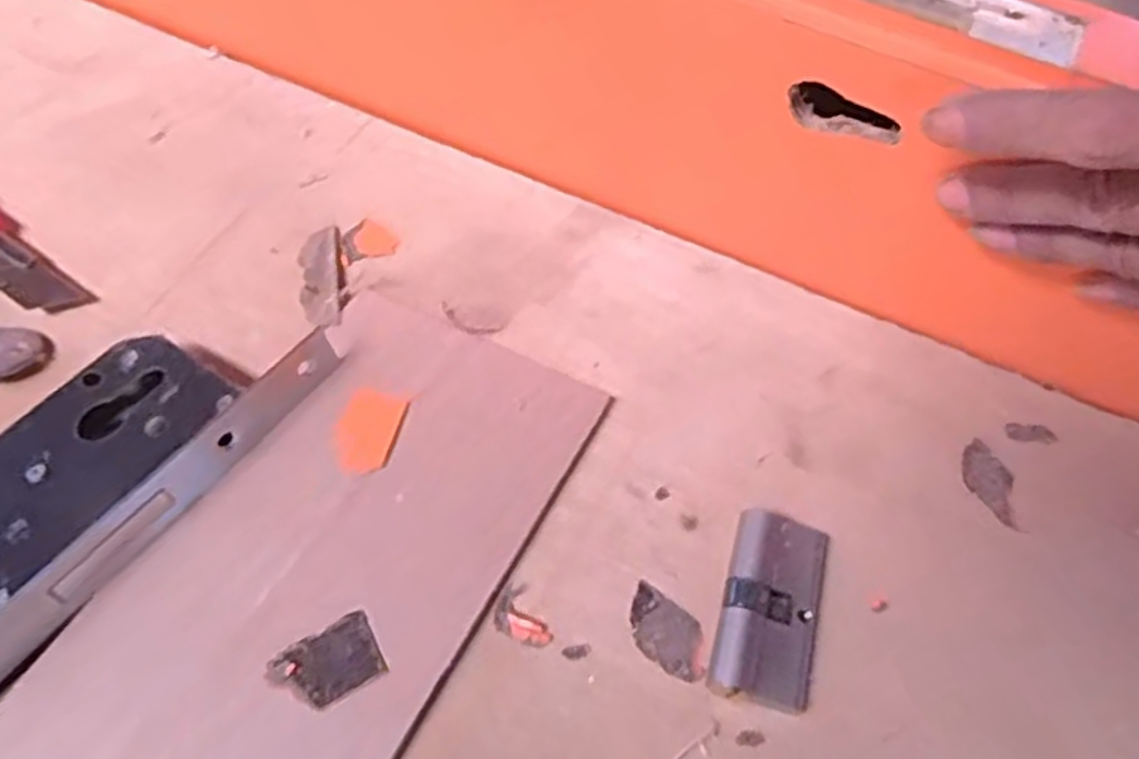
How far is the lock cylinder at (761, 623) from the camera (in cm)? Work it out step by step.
Edges: (789, 517), (753, 702)
Actual size ≈ 6.3 cm
Apparent size = √((789 - 753)² + (702 - 517)²) = 188 px
Focal length ≈ 870 px
Distance from the camera = focal length × actual size / apparent size = 870 × 6.3 / 188 = 29.2 cm
